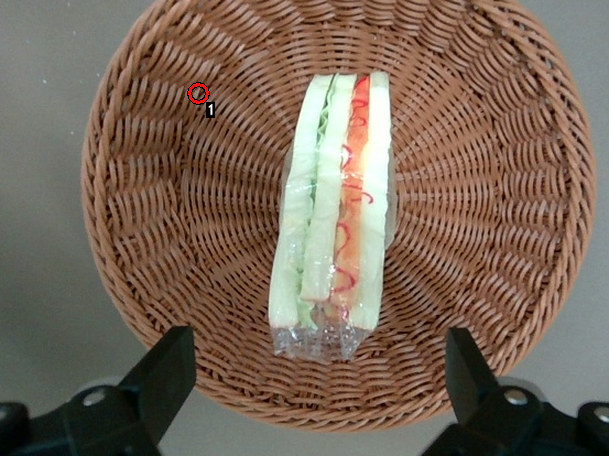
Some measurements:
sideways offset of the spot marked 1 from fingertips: left by 8.6 cm
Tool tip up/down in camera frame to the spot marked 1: up
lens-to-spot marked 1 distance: 26.9 cm
